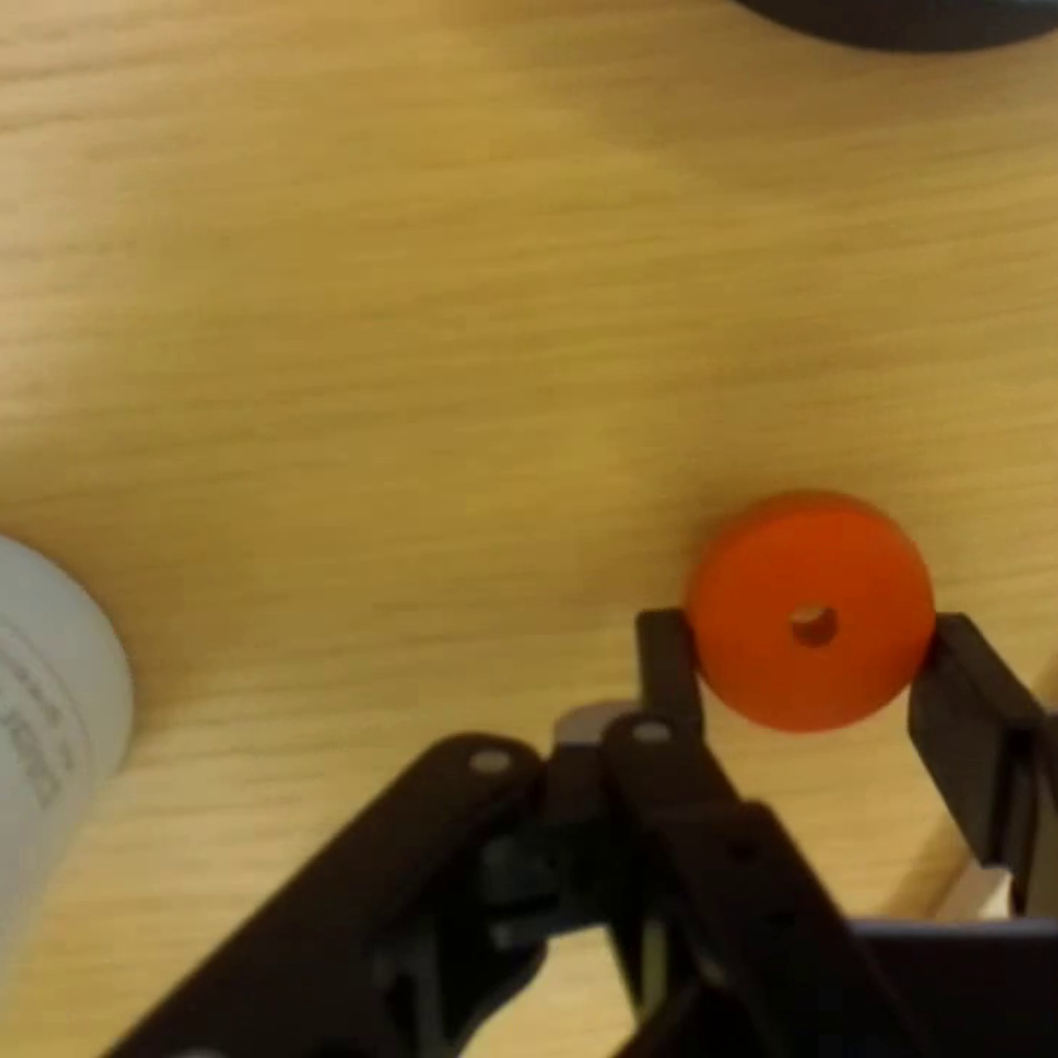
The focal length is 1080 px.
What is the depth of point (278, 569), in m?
0.181
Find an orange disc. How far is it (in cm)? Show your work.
Position in the image: (813, 585)
Endpoints: (785, 496), (839, 726)
Apparent size = √((839 - 785)² + (726 - 496)²) = 236 px
Real size ≈ 3.7 cm
Depth = focal length × real size / apparent size = 1080 × 3.7 / 236 = 16.9 cm
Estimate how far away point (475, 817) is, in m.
0.108
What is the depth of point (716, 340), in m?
0.171
